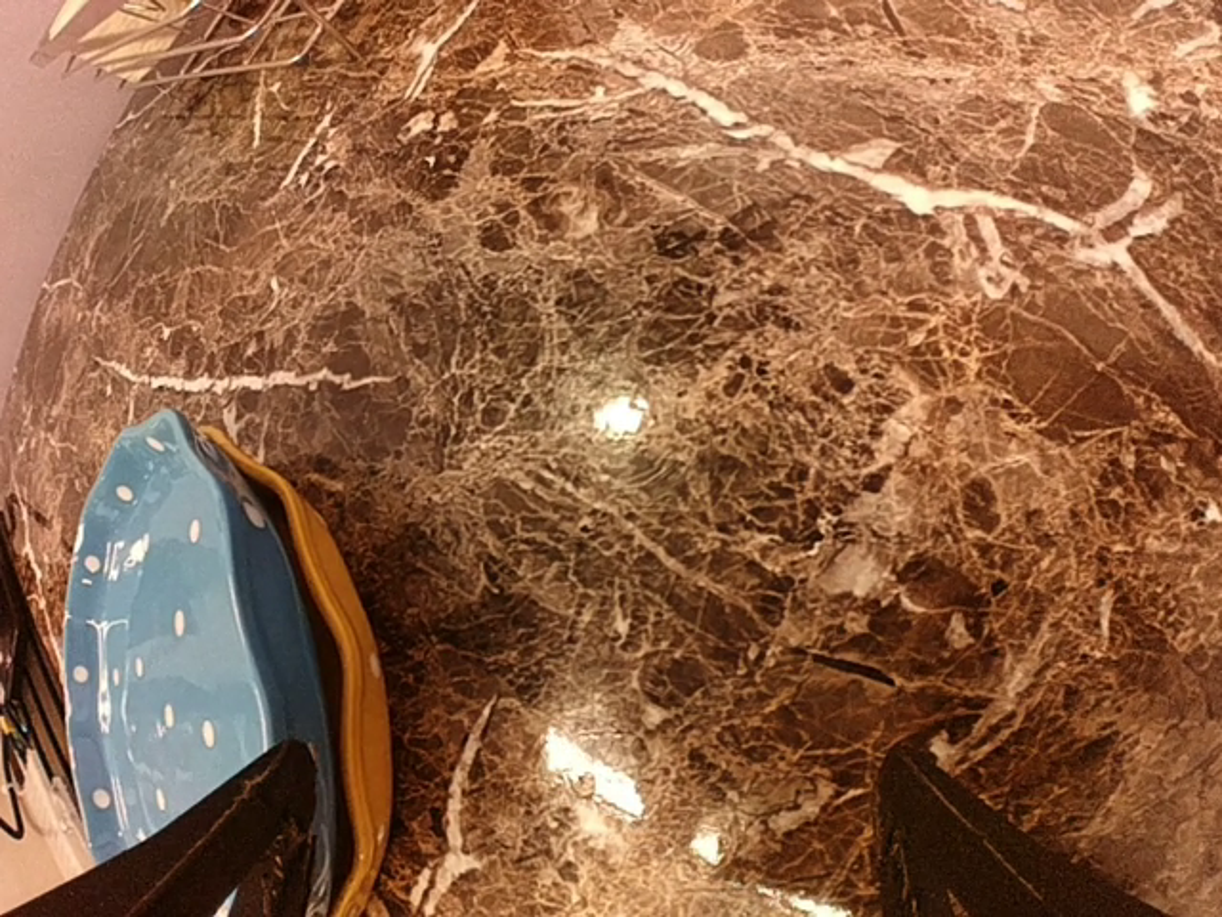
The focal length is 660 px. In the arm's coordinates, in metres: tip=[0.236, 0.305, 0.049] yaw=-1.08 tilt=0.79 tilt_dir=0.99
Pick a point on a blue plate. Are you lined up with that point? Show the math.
Blue plate: pixel (188, 644)
Going straight down, the gripper lands at: (679, 744)
Gap right in the image ≈ -0.136 m
Gap up in the image ≈ 0.014 m
Image right, in the arm's axes = (cos(yaw), sin(yaw)) = (cos(-1.08), sin(-1.08)) = (0.471, -0.882)
Image up, in the arm's axes = (-sin(yaw), cos(yaw)) = (0.882, 0.471)
Move = gap right · image right + gap up · image up = -0.136 · (0.471, -0.882) + 0.014 · (0.882, 0.471) = (-0.052, 0.127) m
Goal = tip + move = (0.236, 0.305) + (-0.052, 0.127) = (0.184, 0.432) m
Length of the move = √((-0.052)² + 0.127²) = 0.137 m
Lined up (within 0.02 m)? 0.137 ≥ 0.02, so no
